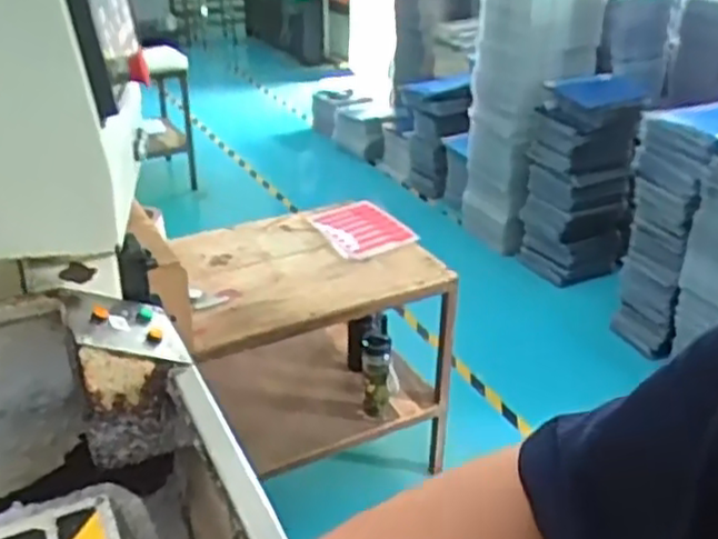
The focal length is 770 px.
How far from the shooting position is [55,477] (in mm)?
1019

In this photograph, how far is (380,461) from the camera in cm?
208.1

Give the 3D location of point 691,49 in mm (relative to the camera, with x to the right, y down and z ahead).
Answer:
(905, -599, 2103)

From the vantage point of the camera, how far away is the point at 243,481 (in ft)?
2.30

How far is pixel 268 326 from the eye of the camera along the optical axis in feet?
5.50

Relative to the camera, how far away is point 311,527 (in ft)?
6.58

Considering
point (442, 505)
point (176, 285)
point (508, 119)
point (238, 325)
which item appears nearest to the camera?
point (442, 505)

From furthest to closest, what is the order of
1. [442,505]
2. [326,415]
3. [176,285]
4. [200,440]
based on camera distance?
[326,415] → [176,285] → [200,440] → [442,505]

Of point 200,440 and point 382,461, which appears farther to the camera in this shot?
point 382,461

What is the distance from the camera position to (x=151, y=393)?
2.830 ft

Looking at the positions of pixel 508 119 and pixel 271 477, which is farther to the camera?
pixel 508 119

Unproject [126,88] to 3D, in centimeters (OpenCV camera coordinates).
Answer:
(-26.9, -20.9, 87.8)

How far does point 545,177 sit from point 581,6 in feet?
2.16

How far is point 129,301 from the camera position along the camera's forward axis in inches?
37.77

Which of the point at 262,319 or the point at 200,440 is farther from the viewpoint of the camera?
the point at 262,319

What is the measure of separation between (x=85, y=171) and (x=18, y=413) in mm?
323

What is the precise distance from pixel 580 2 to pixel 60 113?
1979 millimetres

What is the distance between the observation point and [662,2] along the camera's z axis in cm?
243.6

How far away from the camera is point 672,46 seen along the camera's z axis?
2.54 m

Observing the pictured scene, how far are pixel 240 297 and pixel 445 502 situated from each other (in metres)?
1.46

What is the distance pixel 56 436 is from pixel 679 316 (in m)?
1.85

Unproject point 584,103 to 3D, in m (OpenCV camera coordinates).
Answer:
(0.764, -0.562, 2.621)

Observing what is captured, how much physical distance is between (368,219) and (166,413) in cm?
135.9
